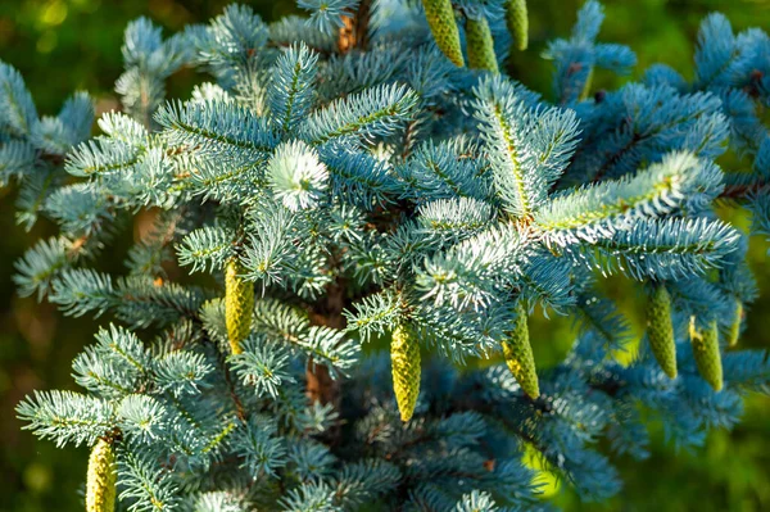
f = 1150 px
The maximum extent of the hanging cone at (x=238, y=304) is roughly 8 cm.
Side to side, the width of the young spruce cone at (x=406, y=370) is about 2 cm.
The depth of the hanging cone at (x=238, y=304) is 96 cm.
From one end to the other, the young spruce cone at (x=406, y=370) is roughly 8 cm.
